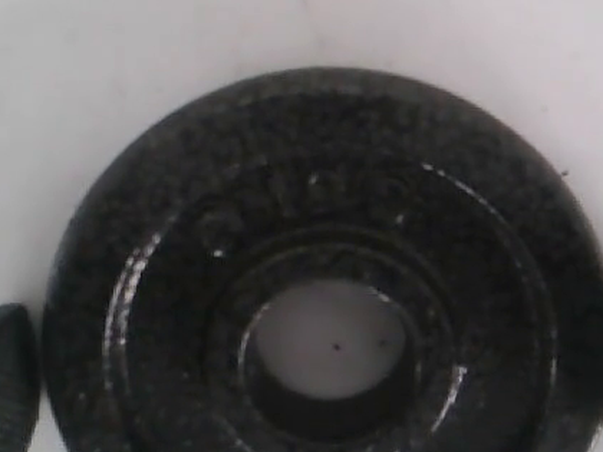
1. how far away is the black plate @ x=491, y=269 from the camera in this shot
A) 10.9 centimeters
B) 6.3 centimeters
A) 10.9 centimeters
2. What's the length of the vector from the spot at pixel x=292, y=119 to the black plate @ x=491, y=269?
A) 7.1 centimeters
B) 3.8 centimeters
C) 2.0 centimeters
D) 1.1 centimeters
B) 3.8 centimeters
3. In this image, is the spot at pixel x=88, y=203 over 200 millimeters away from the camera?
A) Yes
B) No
B) No
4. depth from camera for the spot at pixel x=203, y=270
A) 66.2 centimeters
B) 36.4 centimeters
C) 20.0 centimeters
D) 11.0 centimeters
D) 11.0 centimeters
